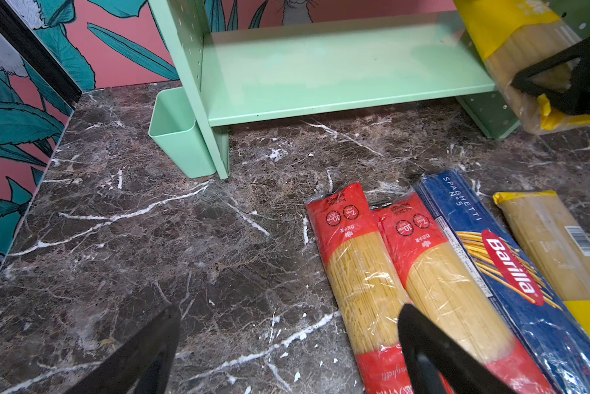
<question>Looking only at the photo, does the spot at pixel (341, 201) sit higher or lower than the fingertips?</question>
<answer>The spot at pixel (341, 201) is higher in the photo.</answer>
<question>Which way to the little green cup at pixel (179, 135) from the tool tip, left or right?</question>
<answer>I'm going with left.</answer>
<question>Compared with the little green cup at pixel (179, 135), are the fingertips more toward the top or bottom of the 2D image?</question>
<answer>The fingertips are nearer the bottom of the 2D image than the little green cup at pixel (179, 135).</answer>
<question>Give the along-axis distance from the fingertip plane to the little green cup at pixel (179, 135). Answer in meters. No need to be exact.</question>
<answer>0.22 m more.</answer>
